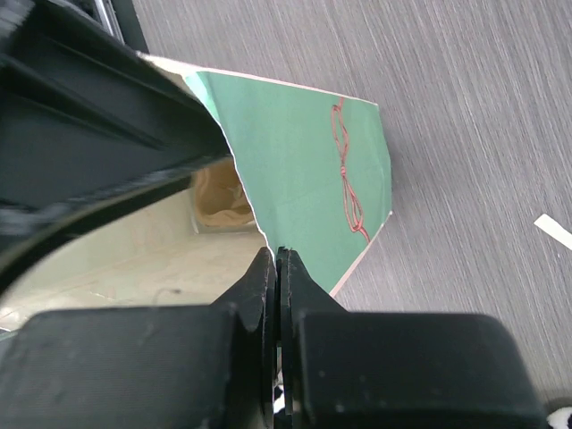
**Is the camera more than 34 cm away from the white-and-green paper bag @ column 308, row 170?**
No.

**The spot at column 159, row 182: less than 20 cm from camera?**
Yes.

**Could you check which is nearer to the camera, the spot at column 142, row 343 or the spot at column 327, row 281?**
The spot at column 142, row 343.

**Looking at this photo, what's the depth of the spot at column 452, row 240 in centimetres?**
38.8 cm.

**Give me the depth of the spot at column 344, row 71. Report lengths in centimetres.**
39.4 cm.

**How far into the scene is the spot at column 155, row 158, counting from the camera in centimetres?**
12.1 cm.

